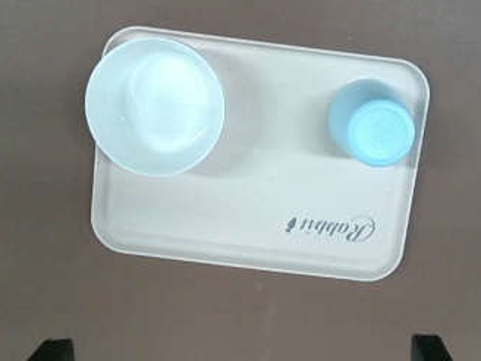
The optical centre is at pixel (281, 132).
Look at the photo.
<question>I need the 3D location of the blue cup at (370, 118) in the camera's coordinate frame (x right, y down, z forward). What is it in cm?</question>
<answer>(6.9, -1.1, 44.7)</answer>
